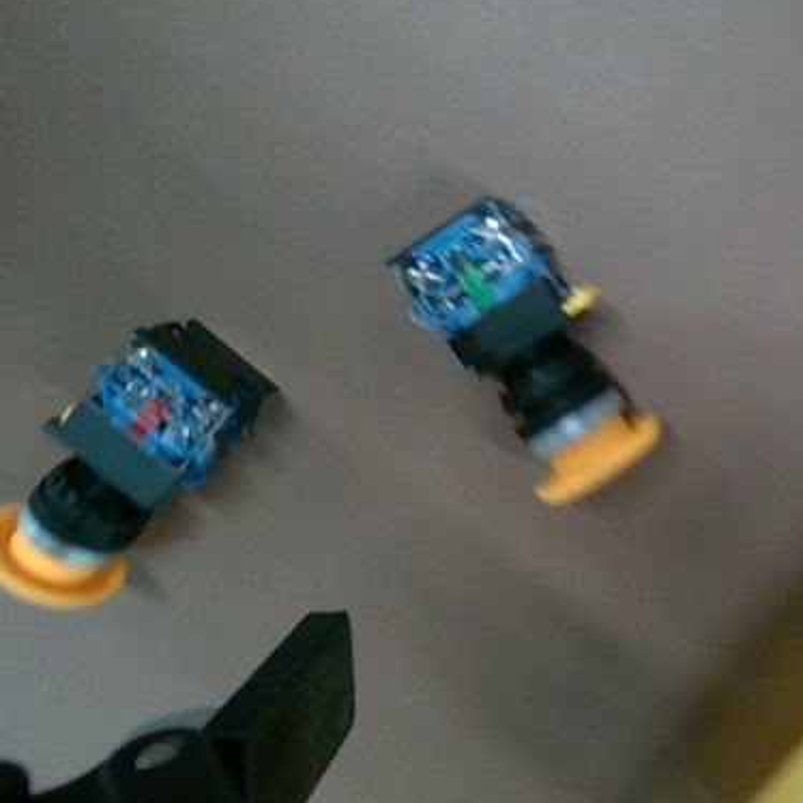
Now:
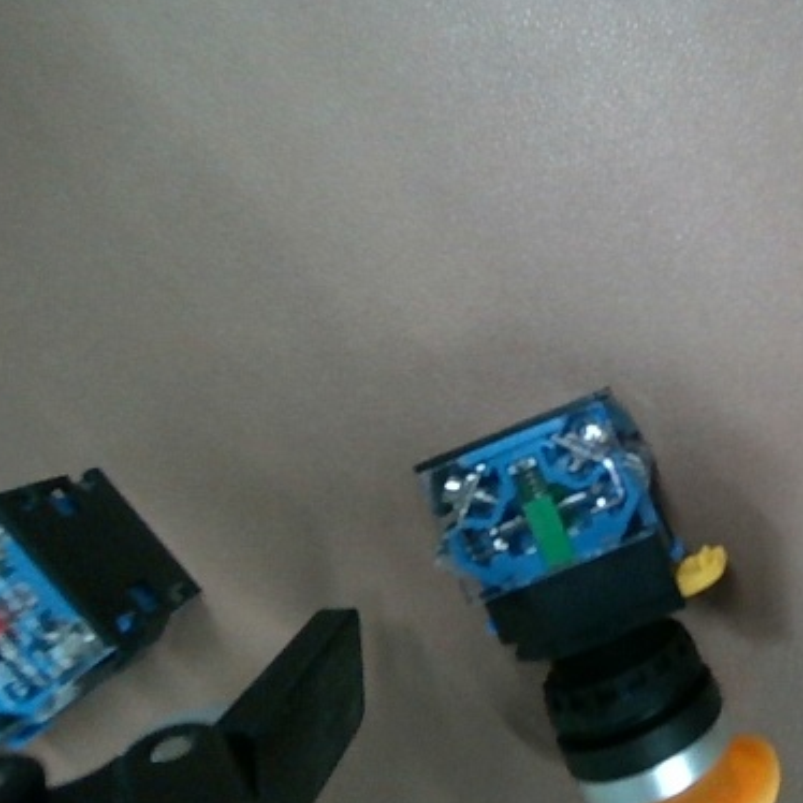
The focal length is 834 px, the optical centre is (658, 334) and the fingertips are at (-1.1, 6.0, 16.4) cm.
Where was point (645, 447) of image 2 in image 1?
[537, 233]
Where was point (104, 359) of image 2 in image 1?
[181, 246]
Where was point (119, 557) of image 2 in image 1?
[222, 365]
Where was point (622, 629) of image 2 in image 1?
[531, 341]
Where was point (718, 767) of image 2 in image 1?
[612, 422]
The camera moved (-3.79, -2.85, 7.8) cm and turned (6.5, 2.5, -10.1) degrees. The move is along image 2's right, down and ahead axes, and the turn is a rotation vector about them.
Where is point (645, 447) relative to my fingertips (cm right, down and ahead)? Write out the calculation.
Same point in image 1: (537, 233)
Lens distortion: small
Corrected for the turn = (537, 233) rotated by (-6.5, -2.5, 10.1) degrees = (512, 304)
Shift in y = 304 - 447 = -143 px
Pixels from centre = 304 - 334 = -30 px
Depth = (focal length × move down - pixels from centre × move ahead) / shift = (834 × (-2.85) - (-30) × 7.8) / (-143) = (-2376.9 - (-234)) / (-143) = -2142.9 / (-143) = 15.0 cm
Right of the camera = (x - centre x) × depth / focal length = (645 - 658) × 15.0 / 834 = -0.2 cm
Down from the camera = (y - centre y) × depth / focal length = (447 - 334) × 15.0 / 834 = 2.0 cm
Offset = (right, down, depth) - fingertips = (-0.2, 2.0, 15.0) - (-1.1, 6.0, 16.4) = (0.9, -4.0, -1.4) cm
Would the fingertips close on that exact spot? no
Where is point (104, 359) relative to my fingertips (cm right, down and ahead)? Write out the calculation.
Same point in image 1: (181, 246)
Lens distortion: small
Corrected for the turn = (181, 246) rotated by (-6.5, -2.5, 10.1) degrees = (152, 253)
Shift in y = 253 - 359 = -106 px
Pixels from centre = 253 - 334 = -81 px
Depth = (focal length × move down - pixels from centre × move ahead) / shift = (834 × (-2.85) - (-81) × 7.8) / (-106) = (-2376.9 - (-631.8)) / (-106) = -1745.1 / (-106) = 16.5 cm
Right of the camera = (x - centre x) × depth / focal length = (104 - 658) × 16.5 / 834 = -11.0 cm
Down from the camera = (y - centre y) × depth / focal length = (359 - 334) × 16.5 / 834 = 0.5 cm
Offset = (right, down, depth) - fingertips = (-11.0, 0.5, 16.5) - (-1.1, 6.0, 16.4) = (-9.9, -5.5, 0.1) cm
Would the fingertips close on that exact spot? no
